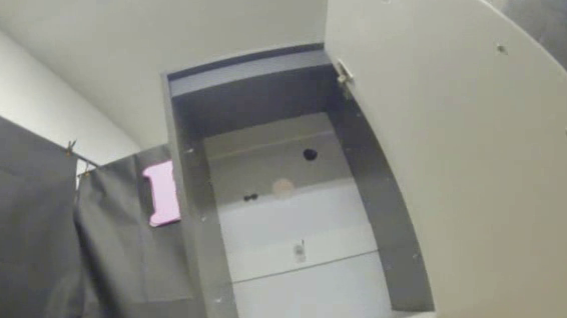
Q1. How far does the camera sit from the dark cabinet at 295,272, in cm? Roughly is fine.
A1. 68

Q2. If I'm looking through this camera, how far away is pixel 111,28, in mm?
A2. 1677

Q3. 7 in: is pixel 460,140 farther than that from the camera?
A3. Yes

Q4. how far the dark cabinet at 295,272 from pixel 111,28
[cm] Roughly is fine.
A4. 193

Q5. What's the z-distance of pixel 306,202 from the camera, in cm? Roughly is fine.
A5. 77

